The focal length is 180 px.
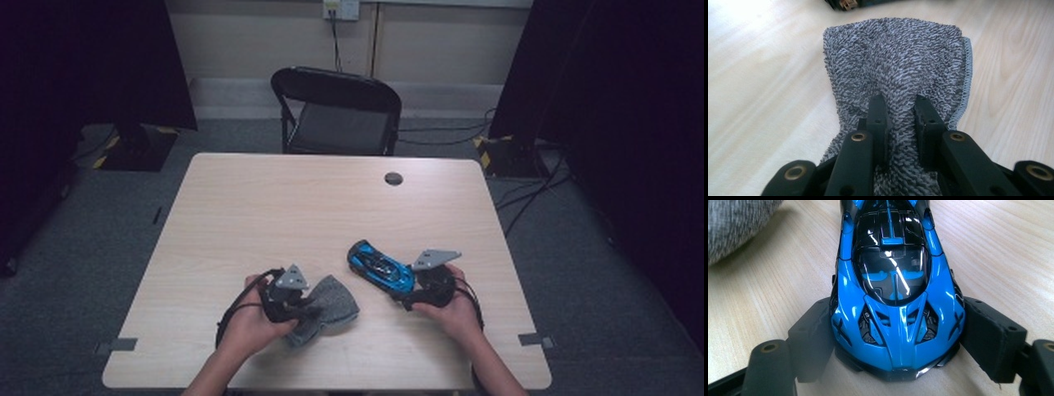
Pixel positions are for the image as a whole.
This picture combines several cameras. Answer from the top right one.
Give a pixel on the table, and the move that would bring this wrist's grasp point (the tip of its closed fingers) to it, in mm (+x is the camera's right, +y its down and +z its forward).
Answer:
(757, 82), offset (-105, -20, 22)

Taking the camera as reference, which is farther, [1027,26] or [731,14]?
[1027,26]

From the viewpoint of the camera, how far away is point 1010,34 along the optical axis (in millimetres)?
190

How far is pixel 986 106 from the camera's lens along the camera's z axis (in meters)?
0.150

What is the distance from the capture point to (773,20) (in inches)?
6.34

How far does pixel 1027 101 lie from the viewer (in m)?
0.157

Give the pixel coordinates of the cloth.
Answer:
[900, 64]

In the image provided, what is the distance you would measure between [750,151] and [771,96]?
4.1 centimetres

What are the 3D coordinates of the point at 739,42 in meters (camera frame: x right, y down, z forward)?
(-0.120, -0.047, 0.148)

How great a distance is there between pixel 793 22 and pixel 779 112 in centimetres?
8.7

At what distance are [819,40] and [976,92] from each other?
146 millimetres

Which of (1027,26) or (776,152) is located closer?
(776,152)

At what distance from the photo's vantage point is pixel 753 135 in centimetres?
12.0

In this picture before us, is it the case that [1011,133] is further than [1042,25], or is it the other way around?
[1042,25]

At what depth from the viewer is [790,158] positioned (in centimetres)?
11.7

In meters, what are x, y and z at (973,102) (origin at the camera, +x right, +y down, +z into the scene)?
(0.079, 0.004, 0.151)

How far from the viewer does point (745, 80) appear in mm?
135

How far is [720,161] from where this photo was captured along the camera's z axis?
11.2 centimetres
